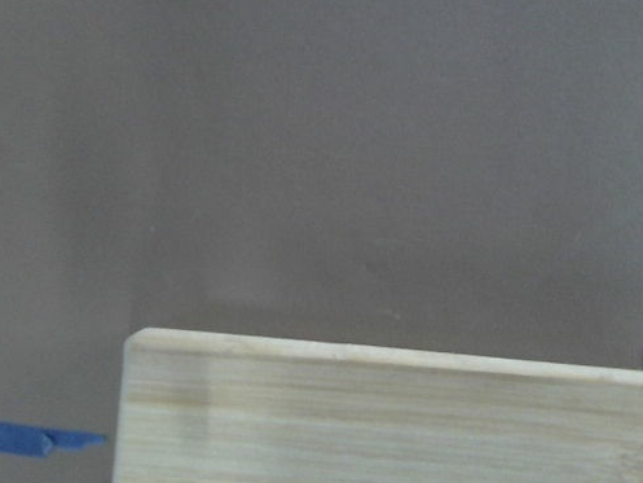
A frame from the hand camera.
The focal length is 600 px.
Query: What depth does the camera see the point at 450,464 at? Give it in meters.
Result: That's 0.180 meters.
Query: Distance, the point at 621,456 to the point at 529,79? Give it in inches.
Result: Approximately 4.7 inches.
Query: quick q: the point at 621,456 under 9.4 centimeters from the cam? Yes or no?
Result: No.
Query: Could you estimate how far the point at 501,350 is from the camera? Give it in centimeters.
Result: Roughly 19.6 centimeters from the viewpoint.
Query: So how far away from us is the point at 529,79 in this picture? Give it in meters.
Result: 0.194 meters or so.
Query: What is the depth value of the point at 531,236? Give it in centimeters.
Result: Estimated at 19.5 centimeters.
